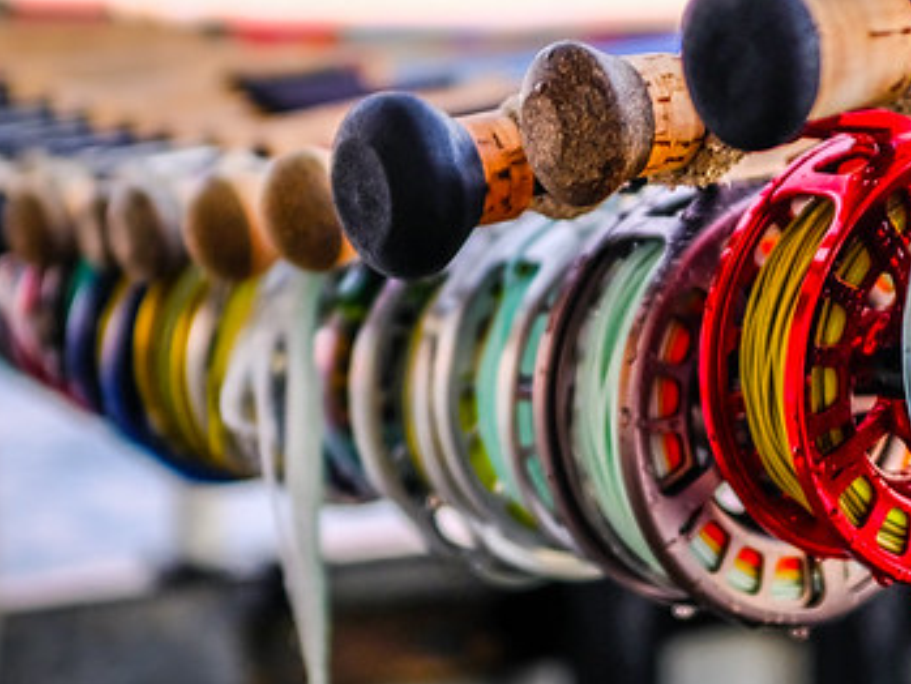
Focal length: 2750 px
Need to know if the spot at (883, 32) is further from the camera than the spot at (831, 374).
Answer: No
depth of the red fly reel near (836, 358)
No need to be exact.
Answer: Around 26 inches
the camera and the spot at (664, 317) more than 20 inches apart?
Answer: Yes
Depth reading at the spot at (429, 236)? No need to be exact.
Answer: Around 25 inches
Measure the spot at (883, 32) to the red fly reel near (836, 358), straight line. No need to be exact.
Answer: Around 5 inches
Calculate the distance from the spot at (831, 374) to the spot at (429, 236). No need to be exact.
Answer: Around 4 inches
